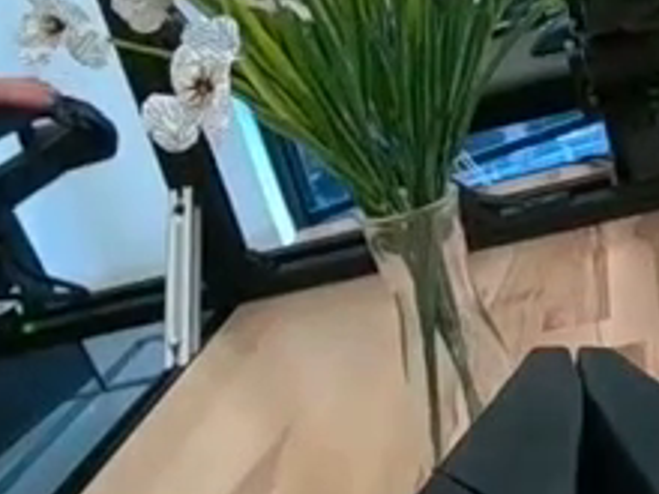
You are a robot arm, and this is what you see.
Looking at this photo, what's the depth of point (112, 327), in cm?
89.6 cm
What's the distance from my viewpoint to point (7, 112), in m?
0.883 m
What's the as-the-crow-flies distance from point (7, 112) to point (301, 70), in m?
0.582 m
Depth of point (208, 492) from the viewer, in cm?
54.3 cm
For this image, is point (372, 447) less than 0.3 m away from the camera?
no
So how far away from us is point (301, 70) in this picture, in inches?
14.4 in
